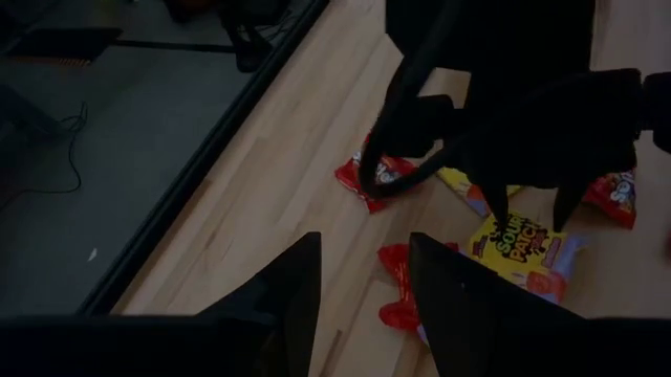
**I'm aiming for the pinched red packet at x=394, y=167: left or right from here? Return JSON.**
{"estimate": "right"}

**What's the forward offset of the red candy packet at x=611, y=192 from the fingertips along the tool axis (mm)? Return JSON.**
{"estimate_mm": 152}

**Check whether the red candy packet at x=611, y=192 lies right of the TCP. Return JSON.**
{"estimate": true}

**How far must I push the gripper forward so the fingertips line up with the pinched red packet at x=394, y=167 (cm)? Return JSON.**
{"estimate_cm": 23.1}

